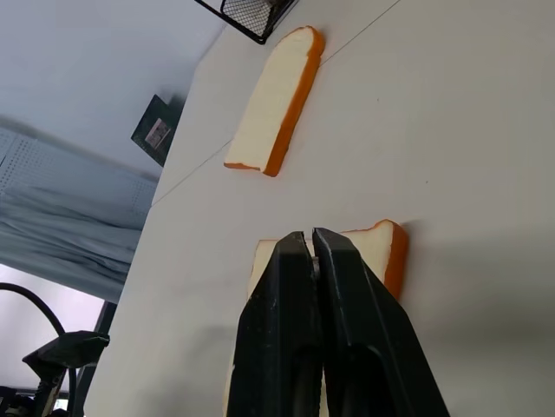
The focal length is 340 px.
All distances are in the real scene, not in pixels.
distance from the spot at pixel column 341, row 169 to the spot at pixel column 348, row 198 is roughly 2.4 centimetres
Between the spot at pixel column 480, row 305 and the spot at pixel column 251, row 134, the distance is 25.1 centimetres.
The straight-line distance between the spot at pixel column 328, row 41 and the spot at pixel column 213, row 175 is 20.9 centimetres.
Of the two, the spot at pixel column 348, row 198 and the spot at pixel column 328, row 41, the farther is the spot at pixel column 328, row 41.
In camera coordinates, the spot at pixel column 251, row 134 has a depth of 32.1 centimetres.
The camera is separated from the spot at pixel column 242, row 282 by 25.6 centimetres.
Behind the spot at pixel column 480, row 305, at a greater camera distance, sits the spot at pixel column 341, row 169, by 9.4 centimetres.
From the look of it, the spot at pixel column 213, row 175 is 42.4 centimetres from the camera.
